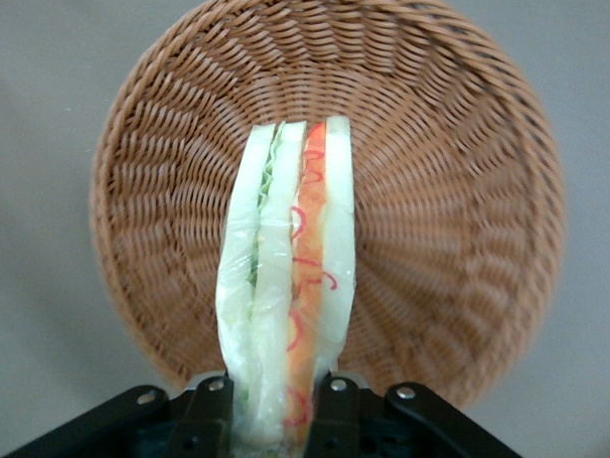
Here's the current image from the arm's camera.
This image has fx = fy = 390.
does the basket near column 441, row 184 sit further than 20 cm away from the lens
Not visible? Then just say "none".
yes
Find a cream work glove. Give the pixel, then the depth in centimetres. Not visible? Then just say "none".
none
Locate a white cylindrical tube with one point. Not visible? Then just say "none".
none
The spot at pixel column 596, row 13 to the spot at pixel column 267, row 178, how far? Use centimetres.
23.7 cm
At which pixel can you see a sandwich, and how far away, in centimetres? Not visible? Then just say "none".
column 291, row 275, 15.0 cm
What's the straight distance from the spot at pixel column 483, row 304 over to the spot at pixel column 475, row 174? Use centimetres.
8.3 cm
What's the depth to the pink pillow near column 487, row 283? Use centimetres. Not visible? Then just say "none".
none
